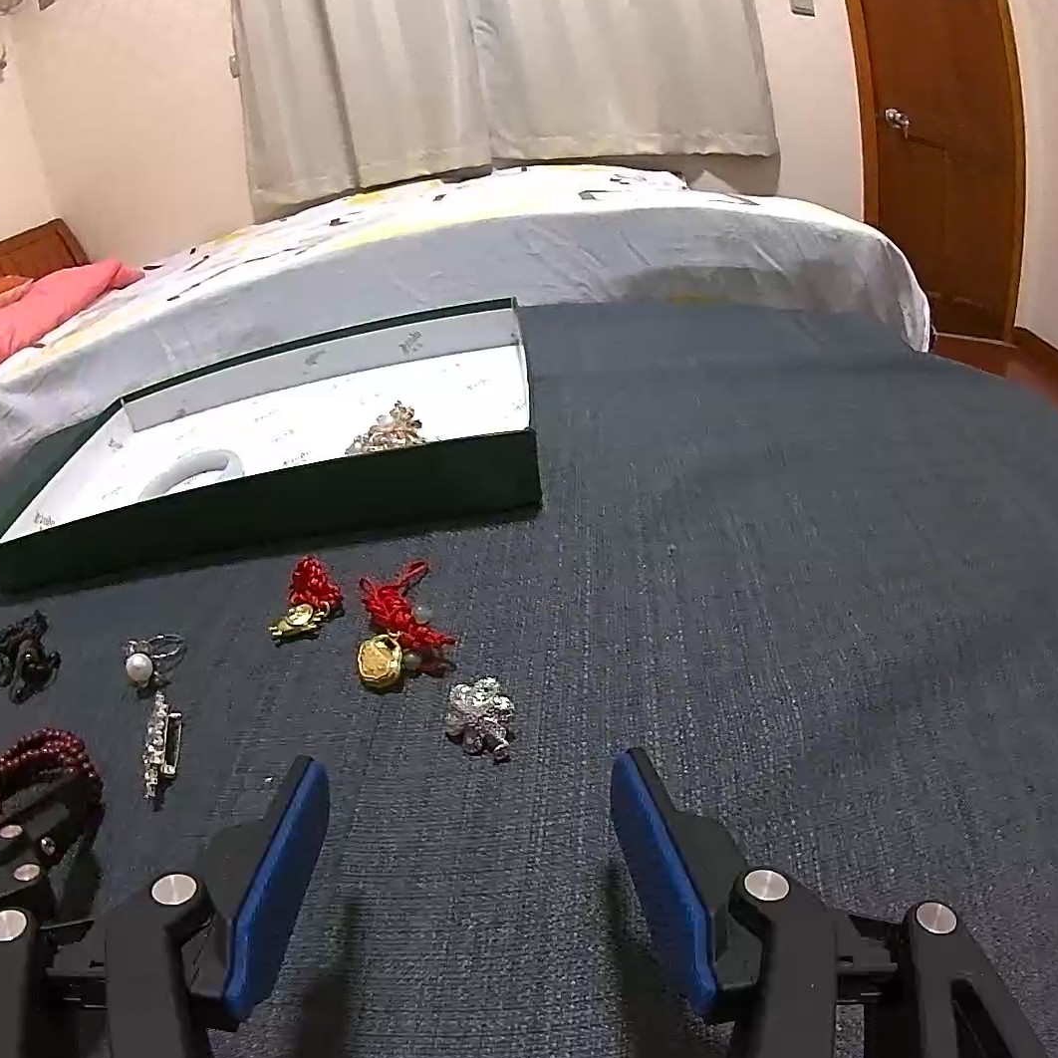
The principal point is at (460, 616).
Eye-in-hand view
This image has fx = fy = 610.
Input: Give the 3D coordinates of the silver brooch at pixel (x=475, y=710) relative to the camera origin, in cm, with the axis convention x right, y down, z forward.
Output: (0.1, 2.6, 16.9)
